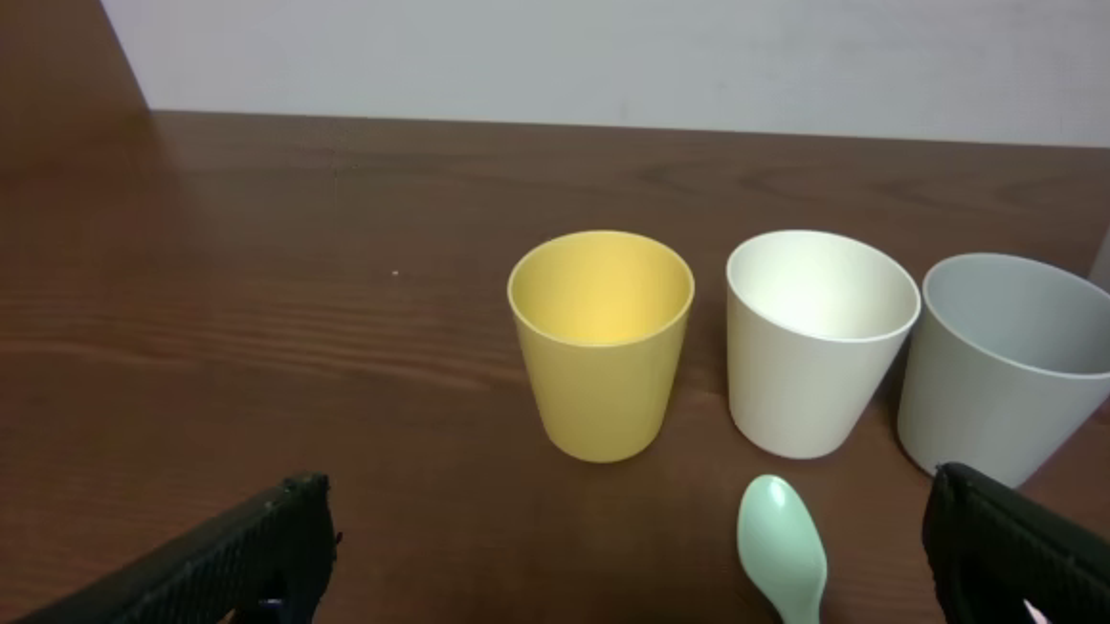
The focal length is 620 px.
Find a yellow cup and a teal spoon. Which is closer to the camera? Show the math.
Yellow cup: at (601, 282), depth ≈ 29.3 cm
Teal spoon: at (779, 546), depth ≈ 23.9 cm
Depths: 23.9 < 29.3
Closer: teal spoon
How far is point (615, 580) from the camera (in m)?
0.238
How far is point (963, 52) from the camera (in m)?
0.520
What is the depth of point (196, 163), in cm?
53.0
